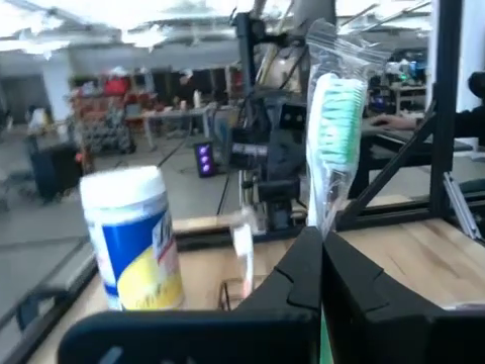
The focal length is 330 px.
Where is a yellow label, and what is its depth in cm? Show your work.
Location: (150, 283)
Endpoints: (118, 279), (179, 277)
Size in the image = sqrt((179 - 118)^2 + (279 - 277)^2) = 61 px
Real size: about 8.4 cm
Depth = focal length * real size / size in the image = 330 * 8.4 / 61 = 45.4 cm
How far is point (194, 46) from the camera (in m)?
4.72
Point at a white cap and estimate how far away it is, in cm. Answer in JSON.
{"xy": [114, 188], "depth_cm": 42.1}
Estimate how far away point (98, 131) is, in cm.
467.2
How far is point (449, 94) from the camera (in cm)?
65.8
